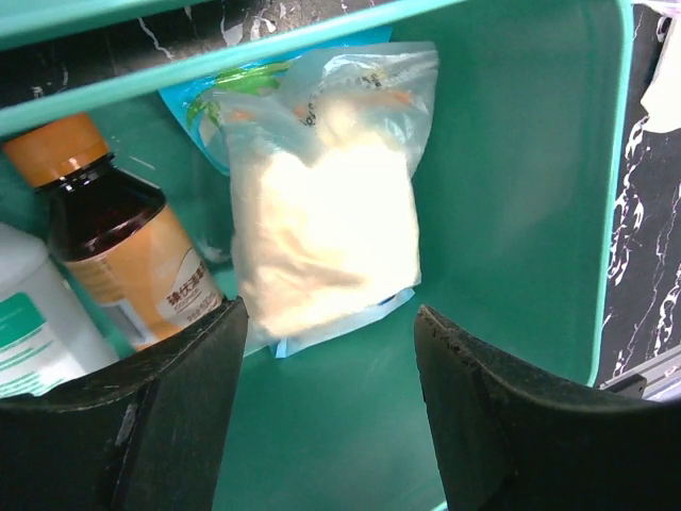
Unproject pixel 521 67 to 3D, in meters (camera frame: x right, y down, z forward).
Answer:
(0.058, -0.058, 0.127)

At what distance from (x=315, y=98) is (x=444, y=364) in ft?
0.32

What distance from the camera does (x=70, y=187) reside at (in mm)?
139

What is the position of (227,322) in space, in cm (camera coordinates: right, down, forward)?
(-3.1, 1.9, 12.4)

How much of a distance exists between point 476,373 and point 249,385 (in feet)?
0.52

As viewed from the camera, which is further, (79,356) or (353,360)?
(353,360)

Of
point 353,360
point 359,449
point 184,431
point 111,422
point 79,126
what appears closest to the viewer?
point 111,422

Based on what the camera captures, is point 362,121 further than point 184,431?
Yes

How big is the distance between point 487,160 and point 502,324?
0.247 feet

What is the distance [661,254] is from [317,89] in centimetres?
40.8

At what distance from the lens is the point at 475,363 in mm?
88

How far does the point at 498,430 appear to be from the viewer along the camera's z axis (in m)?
0.07

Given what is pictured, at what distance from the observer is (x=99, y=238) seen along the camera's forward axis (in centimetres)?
14.1

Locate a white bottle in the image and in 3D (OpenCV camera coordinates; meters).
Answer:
[32,330], at (-0.104, 0.025, 0.142)

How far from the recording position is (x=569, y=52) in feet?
0.36

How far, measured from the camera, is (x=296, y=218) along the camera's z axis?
143mm

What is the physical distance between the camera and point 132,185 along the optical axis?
0.494 ft

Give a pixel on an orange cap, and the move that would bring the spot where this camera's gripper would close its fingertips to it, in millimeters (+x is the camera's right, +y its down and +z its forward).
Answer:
[57,149], offset (-87, -54, -15)

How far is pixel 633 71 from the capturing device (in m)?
0.28
